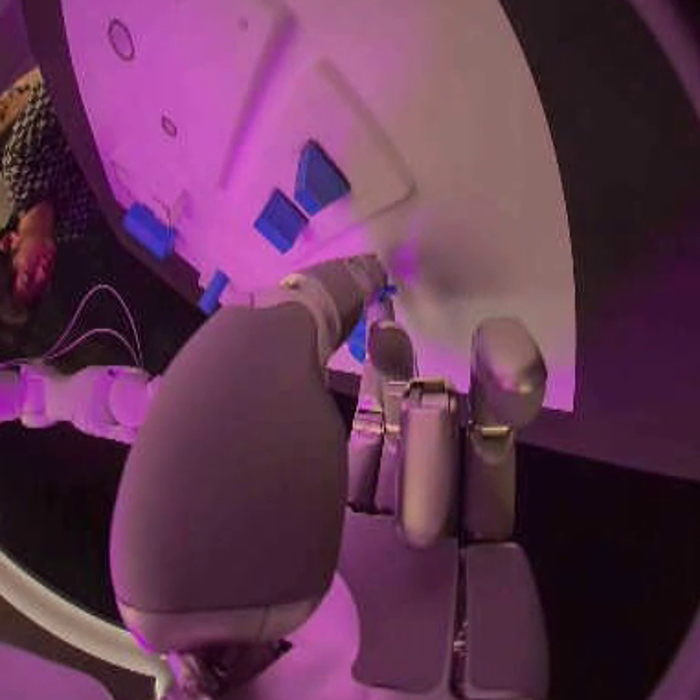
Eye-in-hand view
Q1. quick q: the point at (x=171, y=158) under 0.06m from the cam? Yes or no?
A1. no

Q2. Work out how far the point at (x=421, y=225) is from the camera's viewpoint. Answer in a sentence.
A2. It's roughly 0.105m from the lens.

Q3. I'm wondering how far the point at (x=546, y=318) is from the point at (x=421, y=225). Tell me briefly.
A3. About 0.073m apart.

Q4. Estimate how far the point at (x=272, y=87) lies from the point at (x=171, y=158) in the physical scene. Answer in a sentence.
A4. My estimate is 0.110m.

